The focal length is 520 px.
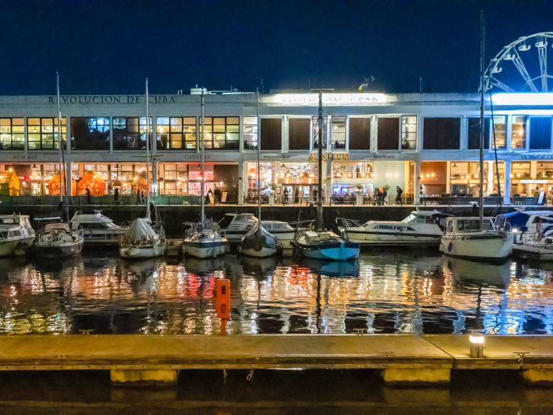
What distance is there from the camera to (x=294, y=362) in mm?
9510

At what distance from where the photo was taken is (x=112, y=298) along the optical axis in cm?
2004

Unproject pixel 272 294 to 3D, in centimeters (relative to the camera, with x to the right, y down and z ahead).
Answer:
(-15, 353, 2097)

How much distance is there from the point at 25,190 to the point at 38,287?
3385 cm

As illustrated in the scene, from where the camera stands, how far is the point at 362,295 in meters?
20.8

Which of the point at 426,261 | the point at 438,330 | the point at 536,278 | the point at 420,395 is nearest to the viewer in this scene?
the point at 420,395

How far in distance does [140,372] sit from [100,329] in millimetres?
6525

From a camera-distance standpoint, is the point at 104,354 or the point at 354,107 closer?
the point at 104,354

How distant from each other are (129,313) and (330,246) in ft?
49.4

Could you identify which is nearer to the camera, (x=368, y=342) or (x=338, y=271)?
(x=368, y=342)

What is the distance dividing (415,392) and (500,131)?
4861 centimetres

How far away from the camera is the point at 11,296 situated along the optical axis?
20463mm

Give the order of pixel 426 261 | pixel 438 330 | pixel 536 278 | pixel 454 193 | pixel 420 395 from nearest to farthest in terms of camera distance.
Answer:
pixel 420 395, pixel 438 330, pixel 536 278, pixel 426 261, pixel 454 193

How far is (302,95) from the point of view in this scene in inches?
2037

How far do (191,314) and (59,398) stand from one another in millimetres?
7991

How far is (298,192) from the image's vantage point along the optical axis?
172ft

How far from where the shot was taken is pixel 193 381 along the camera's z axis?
10098 mm

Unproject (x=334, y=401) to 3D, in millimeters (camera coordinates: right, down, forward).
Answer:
(1063, 3529, 9410)

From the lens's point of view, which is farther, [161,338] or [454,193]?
[454,193]

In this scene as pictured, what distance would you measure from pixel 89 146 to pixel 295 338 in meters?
47.5

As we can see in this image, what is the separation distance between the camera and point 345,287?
2258cm

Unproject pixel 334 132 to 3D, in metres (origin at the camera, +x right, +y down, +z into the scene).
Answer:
(5.86, -7.63, 52.46)

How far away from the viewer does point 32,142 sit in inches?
2080
